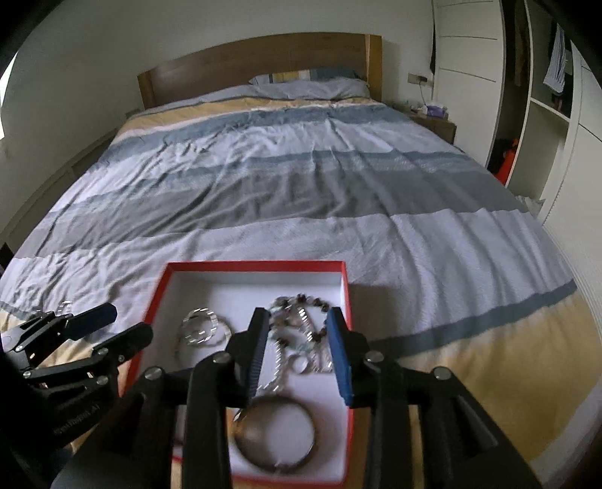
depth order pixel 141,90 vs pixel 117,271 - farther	pixel 141,90
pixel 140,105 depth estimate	1.306 meters
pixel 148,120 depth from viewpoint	1.038 meters
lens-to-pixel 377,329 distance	0.208 meters
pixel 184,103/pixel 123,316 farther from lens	pixel 184,103
